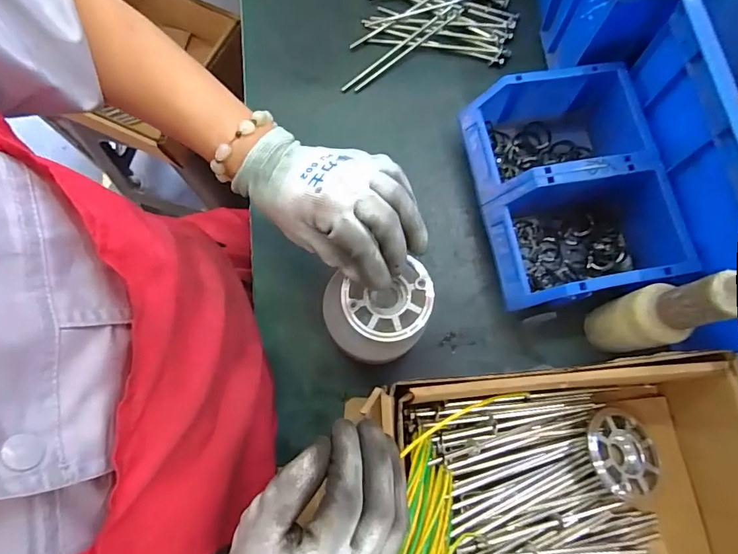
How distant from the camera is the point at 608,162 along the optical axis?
0.39 m

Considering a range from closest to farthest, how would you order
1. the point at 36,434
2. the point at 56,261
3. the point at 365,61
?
the point at 36,434, the point at 56,261, the point at 365,61

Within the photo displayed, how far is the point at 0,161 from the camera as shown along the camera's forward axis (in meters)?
0.19

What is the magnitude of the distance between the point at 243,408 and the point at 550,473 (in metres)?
0.26

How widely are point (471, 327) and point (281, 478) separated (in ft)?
0.79

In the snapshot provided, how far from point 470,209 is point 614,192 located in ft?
0.45

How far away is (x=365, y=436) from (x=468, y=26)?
468 millimetres

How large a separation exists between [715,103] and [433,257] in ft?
0.83

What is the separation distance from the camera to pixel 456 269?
17.30 inches

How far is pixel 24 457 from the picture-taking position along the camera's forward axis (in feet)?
0.55

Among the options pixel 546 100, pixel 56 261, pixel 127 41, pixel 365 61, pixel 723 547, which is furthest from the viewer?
pixel 365 61

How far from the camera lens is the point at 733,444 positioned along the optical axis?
0.34m

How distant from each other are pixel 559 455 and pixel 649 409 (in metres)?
0.10

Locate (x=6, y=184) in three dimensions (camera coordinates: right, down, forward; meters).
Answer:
(-0.155, -0.039, 0.187)

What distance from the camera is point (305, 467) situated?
24.9cm

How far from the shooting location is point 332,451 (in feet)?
0.83

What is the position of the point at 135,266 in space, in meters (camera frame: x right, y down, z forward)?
(-0.118, -0.006, 0.222)

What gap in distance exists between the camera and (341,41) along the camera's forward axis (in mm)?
501

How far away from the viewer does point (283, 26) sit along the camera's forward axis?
1.666ft

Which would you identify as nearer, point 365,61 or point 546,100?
point 546,100

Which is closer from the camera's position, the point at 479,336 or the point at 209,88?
the point at 209,88

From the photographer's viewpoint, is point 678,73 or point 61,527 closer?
point 61,527

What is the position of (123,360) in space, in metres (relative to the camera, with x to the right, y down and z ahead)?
(-0.118, 0.040, 0.211)
